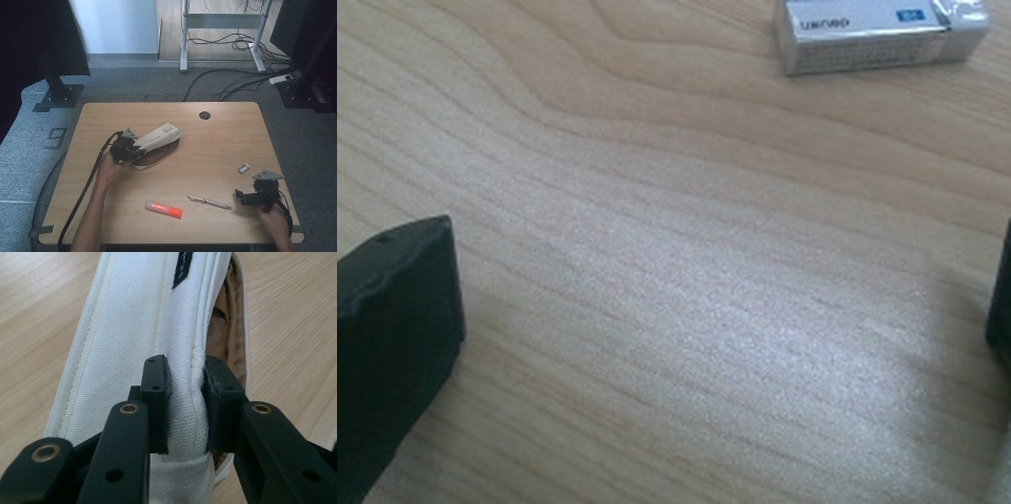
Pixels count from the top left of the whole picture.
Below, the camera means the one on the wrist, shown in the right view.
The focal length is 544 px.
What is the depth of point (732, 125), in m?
0.116
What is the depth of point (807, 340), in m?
0.096
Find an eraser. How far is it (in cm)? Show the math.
Pixel: (882, 21)
Opposite edges: (775, 31), (986, 13)
Size in pixels = sqrt((986 - 775)^2 + (31 - 13)^2) = 212 px
True size: about 4.5 cm
Distance = focal length * true size / size in pixels = 544 * 4.5 / 212 = 11.5 cm
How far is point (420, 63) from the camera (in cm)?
12.4
